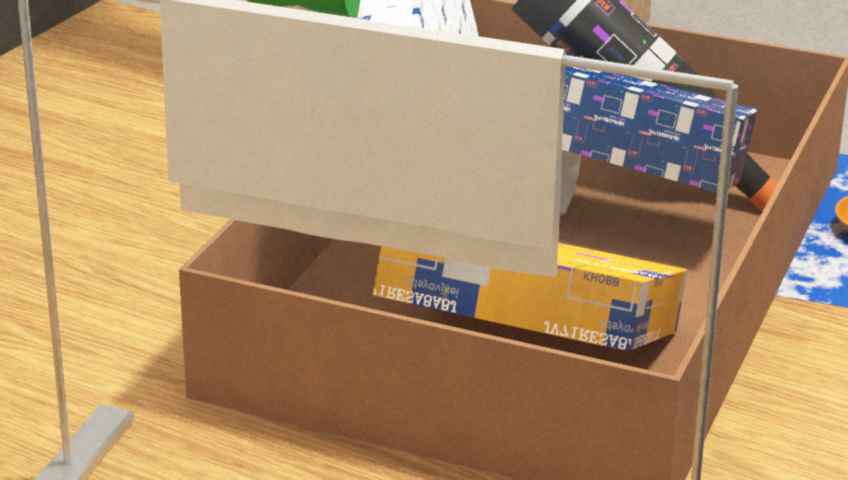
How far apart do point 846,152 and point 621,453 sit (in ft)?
6.484

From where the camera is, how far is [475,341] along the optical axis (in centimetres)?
147.3

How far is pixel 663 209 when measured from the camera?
6.180ft

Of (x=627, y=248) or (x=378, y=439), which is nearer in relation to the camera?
(x=378, y=439)

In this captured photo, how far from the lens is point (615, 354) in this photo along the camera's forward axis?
1.665m

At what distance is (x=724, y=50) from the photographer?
1947 mm

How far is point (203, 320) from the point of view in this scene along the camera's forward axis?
156.5 centimetres

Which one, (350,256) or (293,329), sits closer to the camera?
(293,329)

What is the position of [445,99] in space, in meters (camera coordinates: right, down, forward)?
(0.013, -0.087, 1.248)

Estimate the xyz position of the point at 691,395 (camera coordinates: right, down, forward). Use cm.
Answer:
(19.7, 11.5, 147.6)

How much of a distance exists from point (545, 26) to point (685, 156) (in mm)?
200

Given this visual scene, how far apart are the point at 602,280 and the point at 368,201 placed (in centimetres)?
29.8

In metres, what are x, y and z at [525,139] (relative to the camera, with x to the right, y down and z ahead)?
(0.063, -0.062, 1.241)

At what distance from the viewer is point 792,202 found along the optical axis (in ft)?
5.719

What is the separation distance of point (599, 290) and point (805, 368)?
226 mm

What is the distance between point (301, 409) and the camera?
61.75 inches

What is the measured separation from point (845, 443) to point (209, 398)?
0.503 m

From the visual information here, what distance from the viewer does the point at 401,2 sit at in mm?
1626

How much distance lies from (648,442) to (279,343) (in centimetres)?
29.7

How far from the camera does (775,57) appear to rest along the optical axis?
6.331 ft
